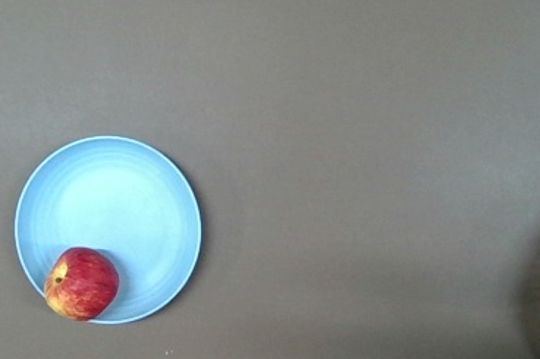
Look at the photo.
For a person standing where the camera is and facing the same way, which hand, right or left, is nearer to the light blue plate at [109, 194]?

left

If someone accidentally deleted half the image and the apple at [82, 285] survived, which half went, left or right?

right

